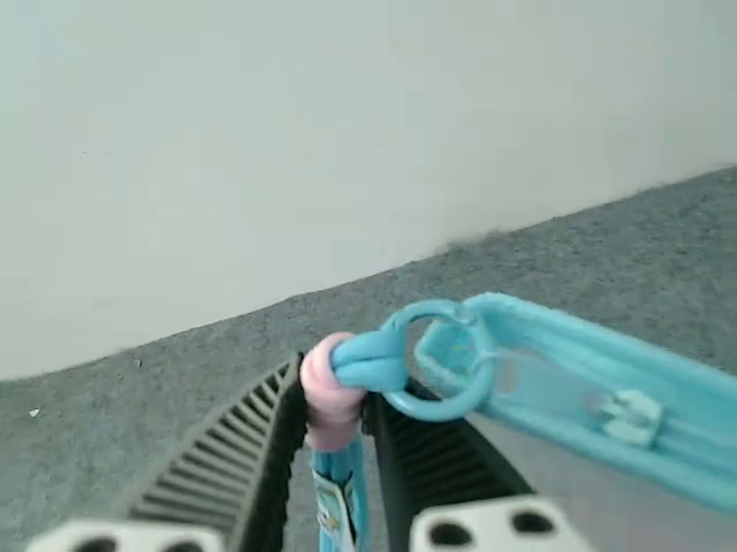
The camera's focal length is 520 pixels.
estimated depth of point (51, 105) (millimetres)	348
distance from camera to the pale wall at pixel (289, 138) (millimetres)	379
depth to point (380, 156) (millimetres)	398
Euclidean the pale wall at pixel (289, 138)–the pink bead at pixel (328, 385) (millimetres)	301
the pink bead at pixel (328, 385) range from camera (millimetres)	110
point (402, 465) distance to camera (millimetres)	91
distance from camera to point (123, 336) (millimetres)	477
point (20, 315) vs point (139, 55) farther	point (20, 315)
